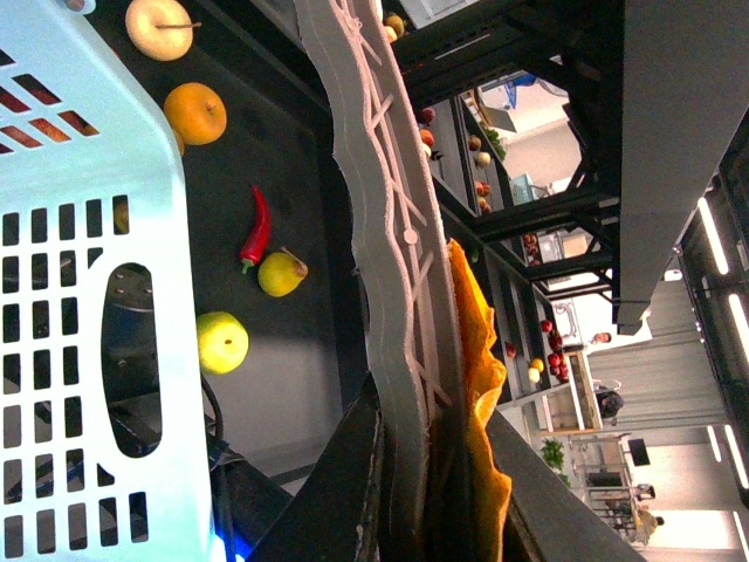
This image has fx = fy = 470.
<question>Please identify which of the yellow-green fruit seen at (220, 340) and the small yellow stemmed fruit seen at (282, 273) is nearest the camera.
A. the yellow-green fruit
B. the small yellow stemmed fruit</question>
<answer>A</answer>
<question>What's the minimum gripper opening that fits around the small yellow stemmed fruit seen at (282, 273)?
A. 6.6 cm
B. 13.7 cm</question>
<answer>A</answer>
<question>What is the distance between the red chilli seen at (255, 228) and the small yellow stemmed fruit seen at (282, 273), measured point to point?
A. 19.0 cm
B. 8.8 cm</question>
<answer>B</answer>
